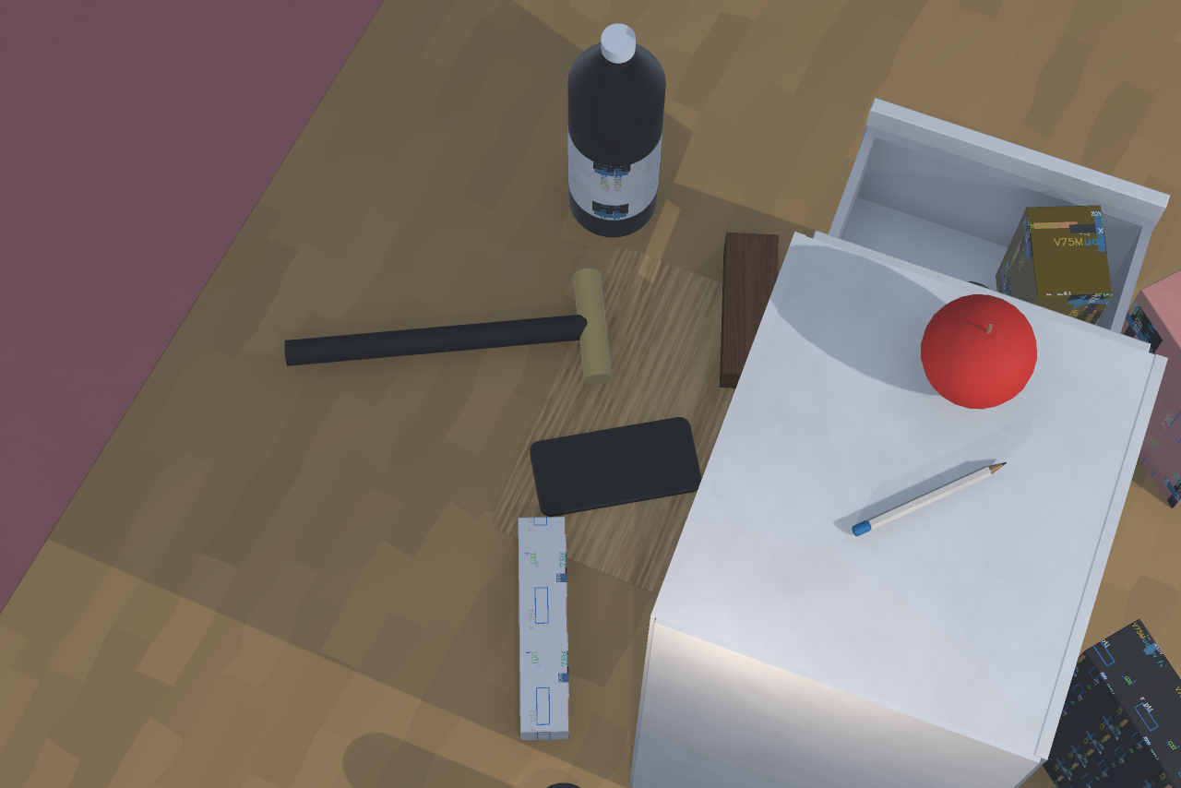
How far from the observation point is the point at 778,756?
1586 millimetres

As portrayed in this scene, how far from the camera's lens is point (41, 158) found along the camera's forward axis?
3.026 meters

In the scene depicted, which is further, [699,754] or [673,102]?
[673,102]

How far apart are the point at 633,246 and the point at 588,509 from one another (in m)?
0.277

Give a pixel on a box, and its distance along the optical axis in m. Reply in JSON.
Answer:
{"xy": [1059, 261], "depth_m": 1.632}

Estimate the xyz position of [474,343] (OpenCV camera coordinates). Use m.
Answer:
(-0.111, -0.048, 2.055)

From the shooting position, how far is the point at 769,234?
2.077 metres

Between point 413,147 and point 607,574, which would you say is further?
point 413,147

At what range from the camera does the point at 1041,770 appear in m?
1.935

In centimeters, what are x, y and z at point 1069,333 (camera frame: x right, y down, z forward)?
(32.2, -4.1, 143.9)

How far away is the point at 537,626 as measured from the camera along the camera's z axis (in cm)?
194.1

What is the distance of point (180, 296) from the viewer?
2.952 metres

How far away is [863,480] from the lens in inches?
55.20

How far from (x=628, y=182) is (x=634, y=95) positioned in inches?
5.53

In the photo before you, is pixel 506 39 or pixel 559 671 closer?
pixel 559 671

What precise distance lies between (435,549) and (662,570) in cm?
21.3

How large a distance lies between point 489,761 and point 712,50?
0.762 m

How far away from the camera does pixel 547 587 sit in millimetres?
1954
